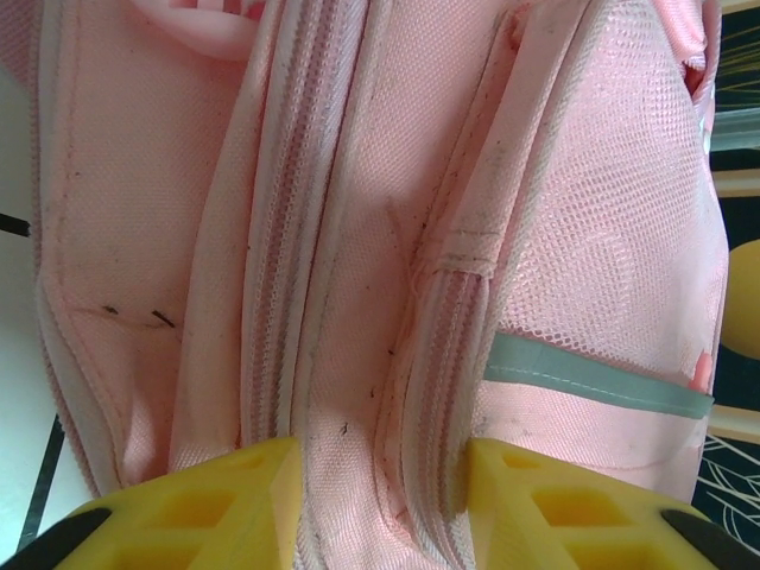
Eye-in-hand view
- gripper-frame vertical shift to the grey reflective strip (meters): up 0.009
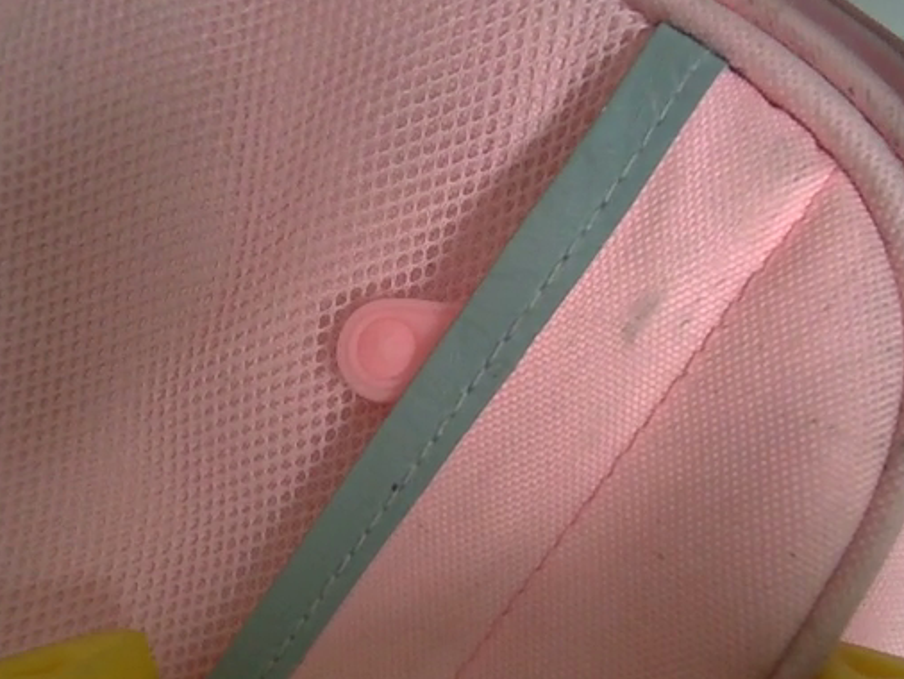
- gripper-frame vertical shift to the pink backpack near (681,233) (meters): up 0.052
